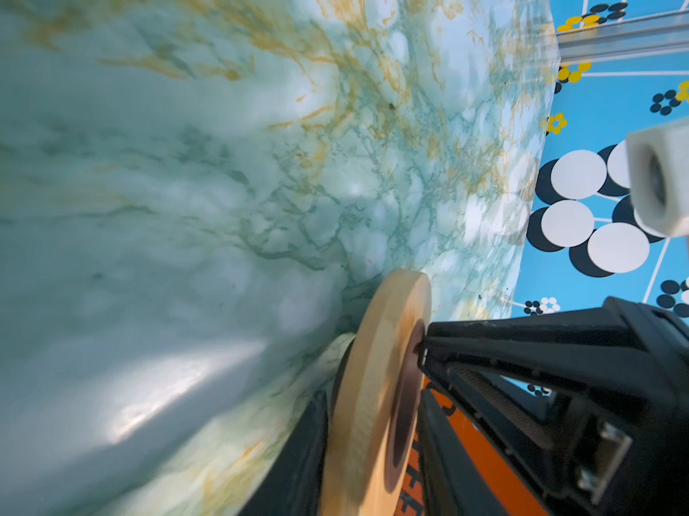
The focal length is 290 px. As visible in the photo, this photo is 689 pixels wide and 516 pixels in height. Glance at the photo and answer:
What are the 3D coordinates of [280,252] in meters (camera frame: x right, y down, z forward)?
(-0.020, -0.002, 0.094)

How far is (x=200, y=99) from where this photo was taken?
0.222ft

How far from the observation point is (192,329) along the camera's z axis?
3.15 inches

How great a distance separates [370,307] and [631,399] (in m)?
0.079

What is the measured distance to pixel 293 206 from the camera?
9.4 cm

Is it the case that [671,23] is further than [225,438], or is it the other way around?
[671,23]

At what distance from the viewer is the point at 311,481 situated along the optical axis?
2.99 inches

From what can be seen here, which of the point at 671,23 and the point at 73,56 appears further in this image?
the point at 671,23

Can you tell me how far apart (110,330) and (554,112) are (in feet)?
2.041

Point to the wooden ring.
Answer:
[370,392]

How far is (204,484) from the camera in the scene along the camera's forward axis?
0.095m

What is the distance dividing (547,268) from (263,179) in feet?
1.906

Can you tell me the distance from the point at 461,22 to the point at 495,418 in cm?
18.6

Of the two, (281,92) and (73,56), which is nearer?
(73,56)

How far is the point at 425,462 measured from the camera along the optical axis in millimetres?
83

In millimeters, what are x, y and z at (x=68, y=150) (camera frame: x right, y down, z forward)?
(-49, -18, 55)

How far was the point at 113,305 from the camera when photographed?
66 millimetres

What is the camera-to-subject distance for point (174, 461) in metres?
0.086
